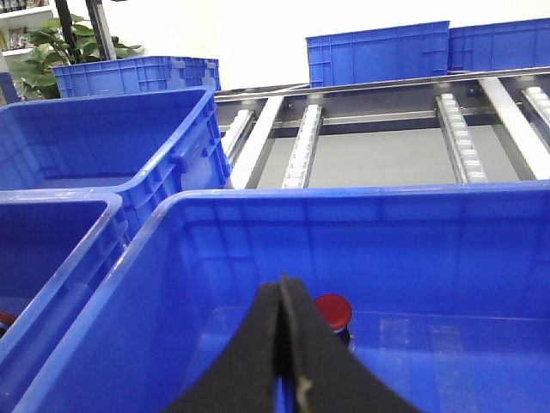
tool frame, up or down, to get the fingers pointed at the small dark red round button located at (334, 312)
Down.
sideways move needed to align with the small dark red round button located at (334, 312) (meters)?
0.052 m to the right.
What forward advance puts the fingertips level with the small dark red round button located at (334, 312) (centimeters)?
Approx. 21.3 cm.
